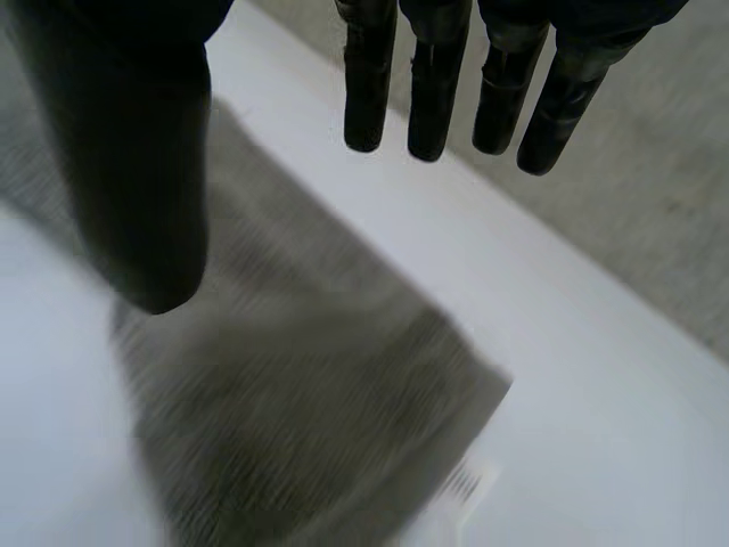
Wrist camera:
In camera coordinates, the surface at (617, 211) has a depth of 56 centimeters.
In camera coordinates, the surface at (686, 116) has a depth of 50 centimeters.
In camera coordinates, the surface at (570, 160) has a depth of 57 centimeters.
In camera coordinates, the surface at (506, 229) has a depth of 55 centimeters.
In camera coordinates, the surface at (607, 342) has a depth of 47 centimeters.
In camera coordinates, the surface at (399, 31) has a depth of 67 centimeters.
